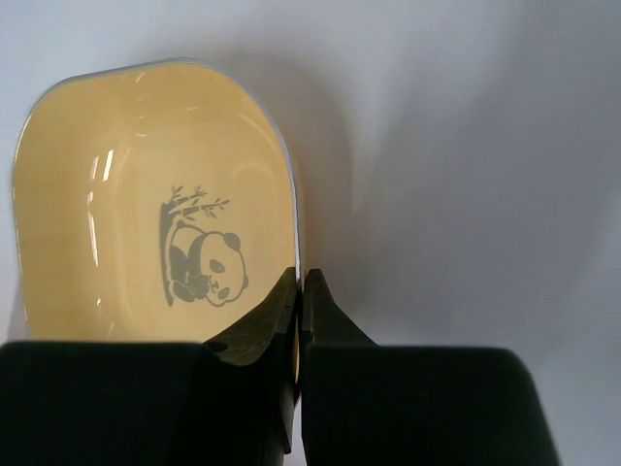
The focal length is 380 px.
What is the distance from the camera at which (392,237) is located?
14.2cm

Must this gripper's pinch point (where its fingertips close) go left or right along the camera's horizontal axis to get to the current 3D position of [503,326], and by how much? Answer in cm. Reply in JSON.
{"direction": "right", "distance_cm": 6.9}

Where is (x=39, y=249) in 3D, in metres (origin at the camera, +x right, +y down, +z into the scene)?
(-0.140, 0.009, 0.188)

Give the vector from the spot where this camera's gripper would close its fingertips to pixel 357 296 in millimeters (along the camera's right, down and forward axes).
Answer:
(21, 7, 1)

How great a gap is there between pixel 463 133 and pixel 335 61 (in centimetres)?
5.5

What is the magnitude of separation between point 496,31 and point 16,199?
0.215m

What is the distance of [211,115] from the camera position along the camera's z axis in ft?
0.547

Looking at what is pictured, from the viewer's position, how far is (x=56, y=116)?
17.5 centimetres

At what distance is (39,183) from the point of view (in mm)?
184

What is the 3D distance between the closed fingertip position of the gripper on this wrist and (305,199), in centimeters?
3.2

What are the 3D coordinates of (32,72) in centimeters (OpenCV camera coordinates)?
(-16.4, -9.0, 21.6)

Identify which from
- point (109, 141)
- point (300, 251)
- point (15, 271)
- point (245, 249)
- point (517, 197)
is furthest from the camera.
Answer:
point (15, 271)

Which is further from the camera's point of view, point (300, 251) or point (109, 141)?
point (109, 141)

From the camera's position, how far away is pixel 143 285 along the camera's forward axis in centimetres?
19.5

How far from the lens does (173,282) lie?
0.187m

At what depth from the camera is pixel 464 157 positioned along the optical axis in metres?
0.128

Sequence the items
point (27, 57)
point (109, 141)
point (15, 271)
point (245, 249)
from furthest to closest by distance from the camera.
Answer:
point (15, 271), point (27, 57), point (109, 141), point (245, 249)

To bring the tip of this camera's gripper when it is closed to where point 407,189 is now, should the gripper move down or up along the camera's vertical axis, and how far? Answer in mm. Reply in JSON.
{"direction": "up", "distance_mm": 34}

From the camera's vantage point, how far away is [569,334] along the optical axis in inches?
4.75

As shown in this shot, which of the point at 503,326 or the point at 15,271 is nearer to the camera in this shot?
the point at 503,326

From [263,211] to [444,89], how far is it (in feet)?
0.277

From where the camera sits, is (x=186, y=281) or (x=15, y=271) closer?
(x=186, y=281)

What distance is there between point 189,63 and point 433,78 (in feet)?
0.308

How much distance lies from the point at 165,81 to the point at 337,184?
0.086 metres

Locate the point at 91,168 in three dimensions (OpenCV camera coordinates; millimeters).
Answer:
(-117, -32, 194)

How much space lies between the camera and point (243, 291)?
172 mm

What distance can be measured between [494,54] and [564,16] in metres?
0.020
